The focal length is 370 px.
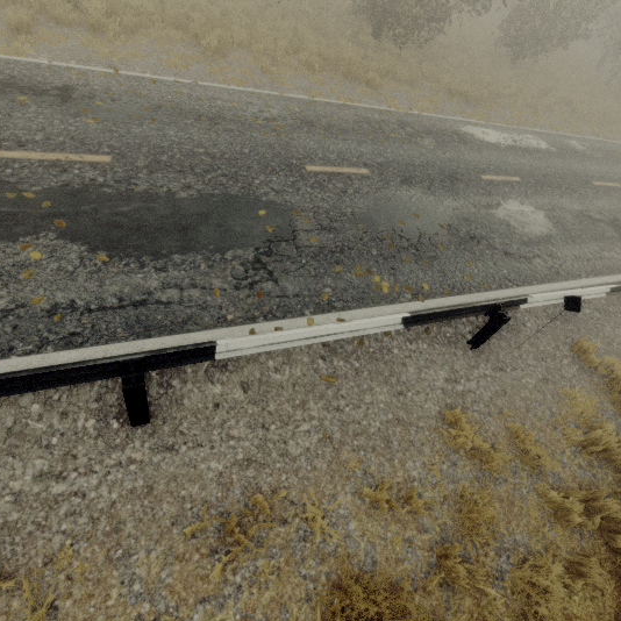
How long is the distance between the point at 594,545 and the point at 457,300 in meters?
3.72

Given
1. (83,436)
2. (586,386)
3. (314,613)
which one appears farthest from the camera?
(586,386)

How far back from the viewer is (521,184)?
995 centimetres

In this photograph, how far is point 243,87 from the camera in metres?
9.42

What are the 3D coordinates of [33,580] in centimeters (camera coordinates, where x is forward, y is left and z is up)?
(331, 228, -221)

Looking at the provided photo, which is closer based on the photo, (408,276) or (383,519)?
(383,519)

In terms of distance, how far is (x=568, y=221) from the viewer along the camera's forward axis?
9.36 m

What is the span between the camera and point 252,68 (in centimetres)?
1068

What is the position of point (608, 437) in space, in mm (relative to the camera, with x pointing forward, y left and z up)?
(5220, -4229, -1784)

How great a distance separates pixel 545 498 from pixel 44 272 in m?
6.85

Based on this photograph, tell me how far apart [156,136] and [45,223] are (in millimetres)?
2856

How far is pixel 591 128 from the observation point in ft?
54.2

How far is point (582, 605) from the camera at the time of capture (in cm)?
438

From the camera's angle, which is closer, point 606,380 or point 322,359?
point 322,359

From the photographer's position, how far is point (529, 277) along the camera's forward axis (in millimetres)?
7499

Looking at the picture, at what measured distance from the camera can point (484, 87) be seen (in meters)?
15.5

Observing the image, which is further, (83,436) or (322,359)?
(322,359)

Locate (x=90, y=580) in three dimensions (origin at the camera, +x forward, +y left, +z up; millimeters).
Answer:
(3390, 1862, -2281)

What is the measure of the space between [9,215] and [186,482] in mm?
4218

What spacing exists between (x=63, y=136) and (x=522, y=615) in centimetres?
922

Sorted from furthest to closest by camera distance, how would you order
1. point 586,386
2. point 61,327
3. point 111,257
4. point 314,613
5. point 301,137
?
point 301,137, point 586,386, point 111,257, point 61,327, point 314,613

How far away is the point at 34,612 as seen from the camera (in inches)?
116

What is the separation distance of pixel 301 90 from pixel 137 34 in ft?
15.5
